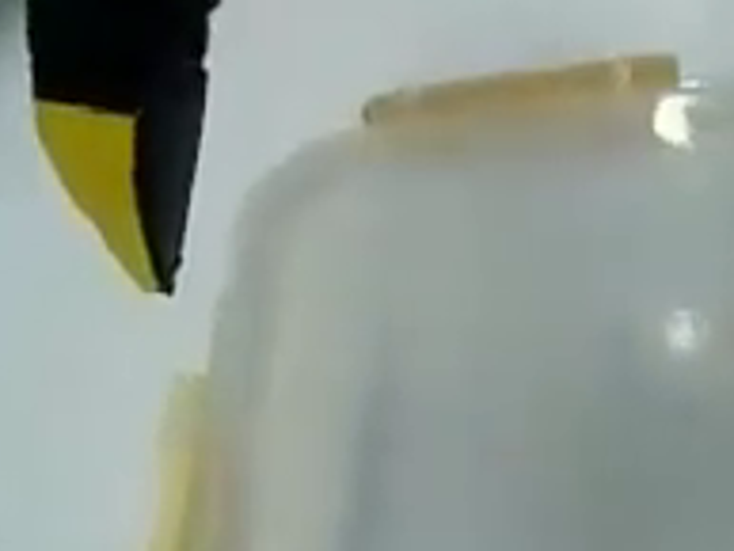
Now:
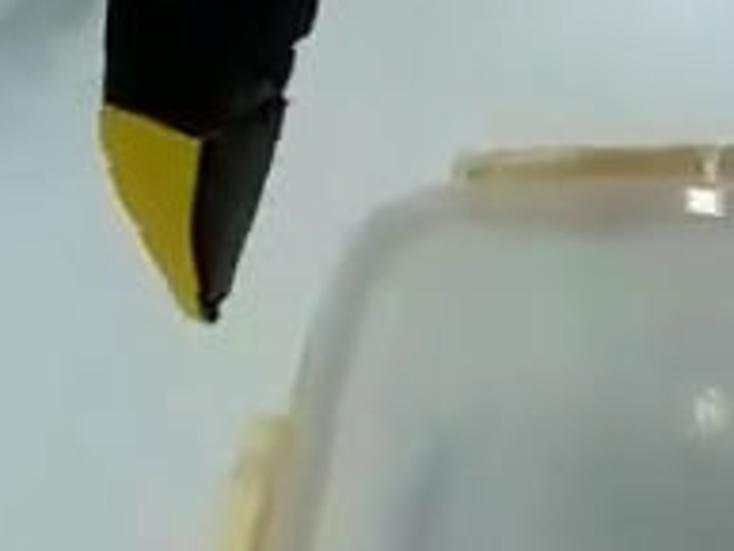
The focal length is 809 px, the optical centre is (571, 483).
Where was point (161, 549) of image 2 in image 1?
out of view
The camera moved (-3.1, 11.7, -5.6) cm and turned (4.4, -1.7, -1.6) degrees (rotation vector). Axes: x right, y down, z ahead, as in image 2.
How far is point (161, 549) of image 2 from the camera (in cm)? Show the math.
Match in image 1: out of view, so can't triangulate
Depth by eye ≈ 22.1 cm
